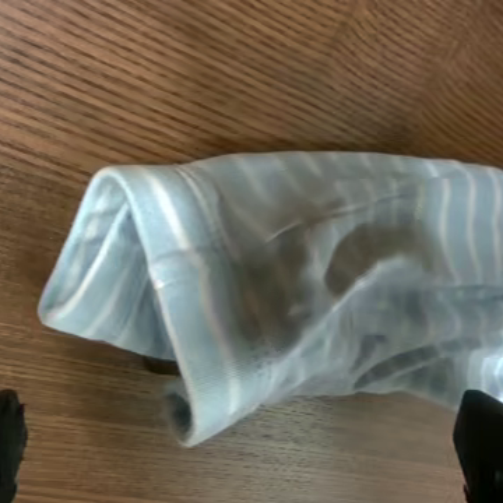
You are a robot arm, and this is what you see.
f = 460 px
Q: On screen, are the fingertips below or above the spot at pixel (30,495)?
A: above
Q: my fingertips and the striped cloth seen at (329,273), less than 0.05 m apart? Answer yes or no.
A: no
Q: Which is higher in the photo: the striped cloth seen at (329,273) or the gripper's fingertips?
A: the striped cloth seen at (329,273)
